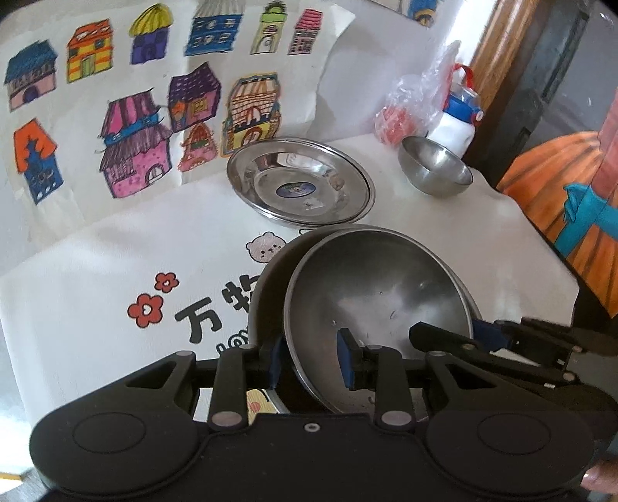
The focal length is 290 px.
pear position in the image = Can't see any pear
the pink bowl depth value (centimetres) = Not in frame
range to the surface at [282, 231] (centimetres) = 29.5
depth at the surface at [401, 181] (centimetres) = 41.4
